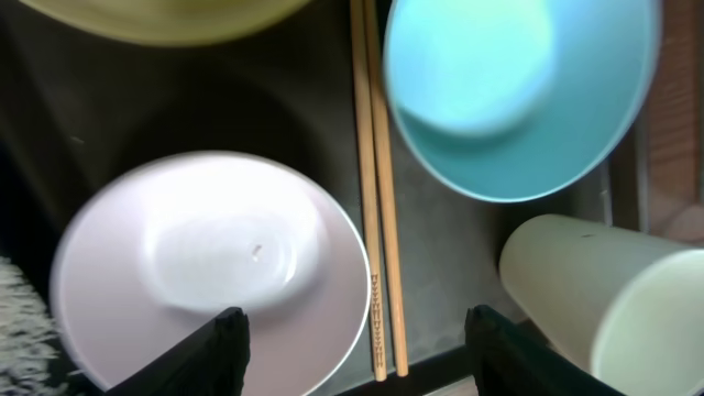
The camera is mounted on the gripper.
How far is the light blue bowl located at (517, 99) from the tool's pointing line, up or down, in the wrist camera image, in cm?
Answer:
3.5 up
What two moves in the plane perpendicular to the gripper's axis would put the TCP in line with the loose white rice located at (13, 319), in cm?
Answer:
16.6 to the left and 5.7 down
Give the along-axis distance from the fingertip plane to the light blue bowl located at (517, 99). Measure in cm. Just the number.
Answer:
12.8
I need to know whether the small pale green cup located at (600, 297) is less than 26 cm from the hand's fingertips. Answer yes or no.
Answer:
yes
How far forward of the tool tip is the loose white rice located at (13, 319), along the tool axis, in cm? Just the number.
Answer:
5.8
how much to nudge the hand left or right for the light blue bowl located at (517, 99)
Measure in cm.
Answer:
8.9 to the right
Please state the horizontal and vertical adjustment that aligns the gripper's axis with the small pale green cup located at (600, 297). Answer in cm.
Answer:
10.0 to the right and 2.7 down
